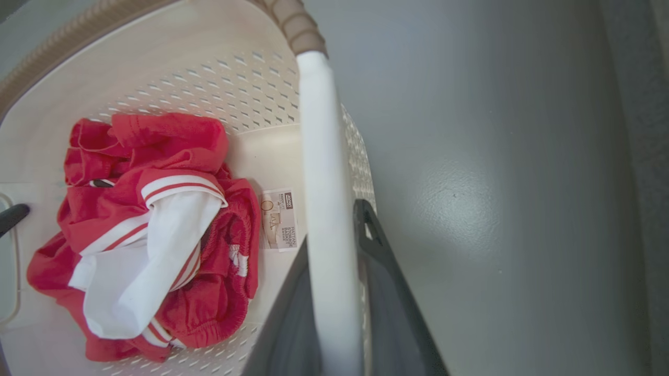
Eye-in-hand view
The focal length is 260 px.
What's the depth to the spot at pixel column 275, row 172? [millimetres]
Looks like 231 mm.
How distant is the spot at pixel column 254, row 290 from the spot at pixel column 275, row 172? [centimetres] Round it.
Looks like 10 cm.
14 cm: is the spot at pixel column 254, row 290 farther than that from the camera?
Yes.
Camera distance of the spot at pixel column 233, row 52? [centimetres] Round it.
Somewhere near 15 cm.
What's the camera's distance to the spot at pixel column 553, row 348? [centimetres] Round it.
Estimated at 19 cm.
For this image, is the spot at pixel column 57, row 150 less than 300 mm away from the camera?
Yes.
